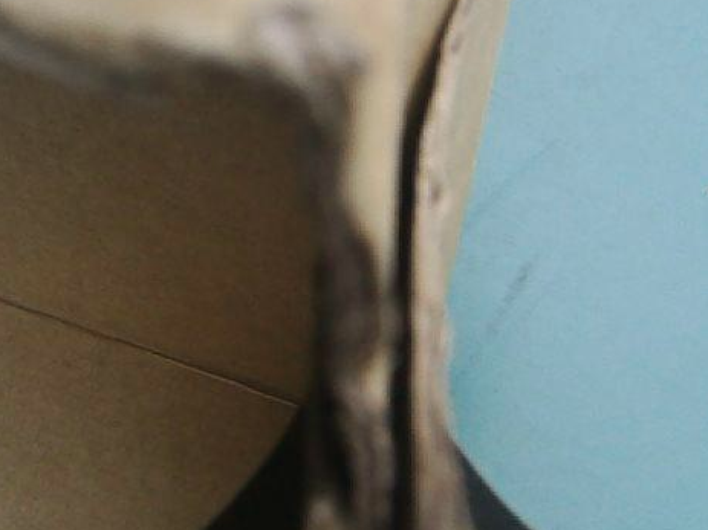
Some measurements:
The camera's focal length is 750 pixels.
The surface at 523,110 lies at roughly 30.8 centimeters from the camera.
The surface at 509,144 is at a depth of 30.8 centimeters.
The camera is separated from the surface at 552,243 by 30.5 centimeters.
